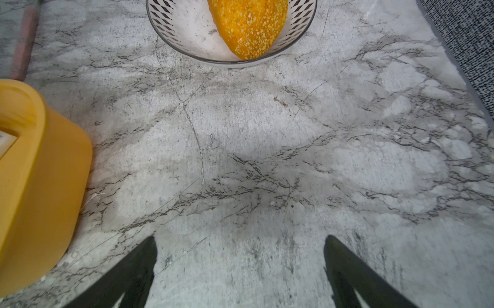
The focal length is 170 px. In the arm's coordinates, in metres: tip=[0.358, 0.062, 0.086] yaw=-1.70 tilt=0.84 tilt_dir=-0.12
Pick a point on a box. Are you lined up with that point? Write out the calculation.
Box: at (40, 173)
Spot straight below the gripper: (242, 237)
Error right in the image ~ -0.145 m
Error up in the image ~ 0.041 m
Image right, in the arm's axes = (cos(yaw), sin(yaw)) = (cos(-1.70), sin(-1.70)) = (-0.129, -0.992)
Image up, in the arm's axes = (-sin(yaw), cos(yaw)) = (0.992, -0.129)
Move = error right * image right + error up * image up = -0.145 * (-0.129, -0.992) + 0.041 * (0.992, -0.129) = (0.059, 0.139) m
New position = tip + move = (0.358, 0.062) + (0.059, 0.139) = (0.417, 0.201) m
Length of the move = sqrt(0.059**2 + 0.139**2) = 0.151 m
Lined up (within 0.02 m)? 0.151 >= 0.02, so no
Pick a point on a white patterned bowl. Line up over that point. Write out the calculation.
White patterned bowl: at (187, 40)
Spot straight below the gripper: (242, 237)
Error right in the image ~ -0.073 m
Error up in the image ~ 0.222 m
Image right, in the arm's axes = (cos(yaw), sin(yaw)) = (cos(-1.70), sin(-1.70)) = (-0.129, -0.992)
Image up, in the arm's axes = (-sin(yaw), cos(yaw)) = (0.992, -0.129)
Move = error right * image right + error up * image up = -0.073 * (-0.129, -0.992) + 0.222 * (0.992, -0.129) = (0.230, 0.044) m
New position = tip + move = (0.358, 0.062) + (0.230, 0.044) = (0.588, 0.106) m
Length of the move = sqrt(0.230**2 + 0.044**2) = 0.234 m
Lined up already (within 0.02 m)? 0.234 >= 0.02, so no
